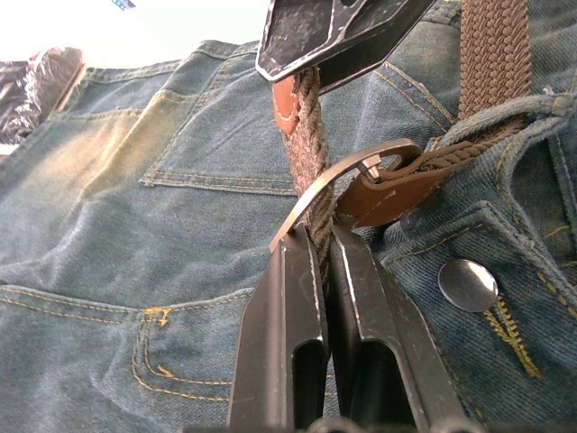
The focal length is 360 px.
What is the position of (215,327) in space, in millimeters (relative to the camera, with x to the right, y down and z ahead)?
(-33, 50, 159)

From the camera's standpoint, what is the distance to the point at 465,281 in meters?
0.105

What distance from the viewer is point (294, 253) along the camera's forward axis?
7.6 centimetres

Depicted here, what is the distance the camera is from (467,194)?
0.342 ft

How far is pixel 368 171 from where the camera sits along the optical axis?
0.314 ft

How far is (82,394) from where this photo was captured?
16.9 centimetres

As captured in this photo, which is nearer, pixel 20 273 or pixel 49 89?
pixel 20 273

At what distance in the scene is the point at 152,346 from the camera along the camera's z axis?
166 mm

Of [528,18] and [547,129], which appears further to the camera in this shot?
[528,18]

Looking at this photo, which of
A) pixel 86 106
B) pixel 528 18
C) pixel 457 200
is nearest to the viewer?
pixel 457 200

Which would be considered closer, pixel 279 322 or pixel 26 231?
pixel 279 322

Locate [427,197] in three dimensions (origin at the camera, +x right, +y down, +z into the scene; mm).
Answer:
(42, -5, 108)

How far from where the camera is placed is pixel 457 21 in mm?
202

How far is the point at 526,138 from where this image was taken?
0.104 meters

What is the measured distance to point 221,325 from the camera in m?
0.159

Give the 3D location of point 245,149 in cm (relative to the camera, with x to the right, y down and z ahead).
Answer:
(-2.8, -4.3, 23.4)

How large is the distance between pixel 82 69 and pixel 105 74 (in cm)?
11.1

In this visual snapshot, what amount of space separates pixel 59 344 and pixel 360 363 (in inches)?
7.73

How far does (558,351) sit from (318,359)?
0.069 metres

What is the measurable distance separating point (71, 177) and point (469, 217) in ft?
1.025

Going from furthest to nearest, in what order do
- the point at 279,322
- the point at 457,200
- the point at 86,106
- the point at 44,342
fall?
the point at 86,106 > the point at 44,342 > the point at 457,200 > the point at 279,322

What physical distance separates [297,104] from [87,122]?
1.080 feet
